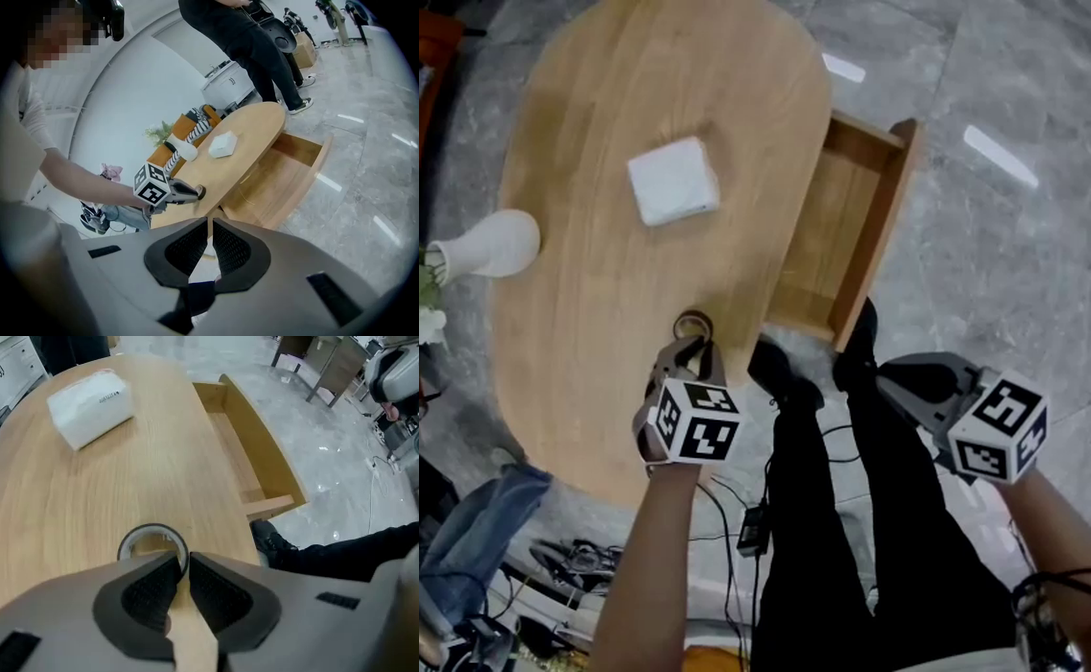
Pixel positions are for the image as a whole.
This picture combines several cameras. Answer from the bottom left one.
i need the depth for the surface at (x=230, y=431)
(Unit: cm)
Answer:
33.9
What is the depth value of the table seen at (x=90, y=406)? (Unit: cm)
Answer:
10.3
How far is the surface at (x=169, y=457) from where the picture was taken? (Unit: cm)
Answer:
15.3
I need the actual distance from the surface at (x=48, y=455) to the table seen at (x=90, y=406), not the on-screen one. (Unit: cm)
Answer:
10.5
